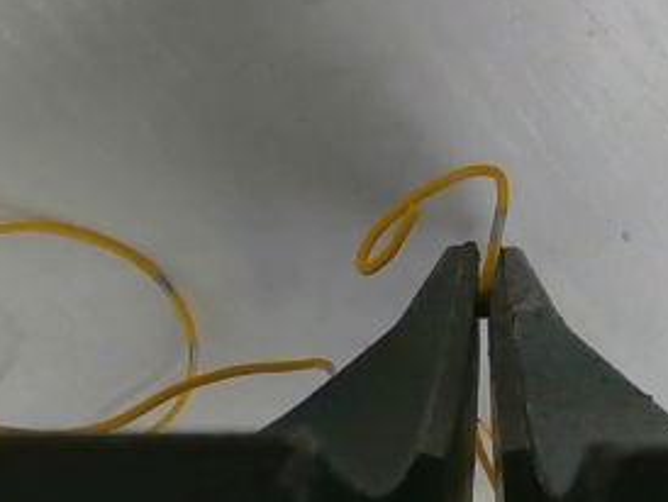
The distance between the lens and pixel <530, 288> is 0.120 m.
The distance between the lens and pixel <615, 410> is 0.083 m.
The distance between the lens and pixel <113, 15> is 0.144 m.
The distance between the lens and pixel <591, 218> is 0.152 m.
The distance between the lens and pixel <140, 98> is 0.150 m.
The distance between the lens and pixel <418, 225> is 0.156 m.
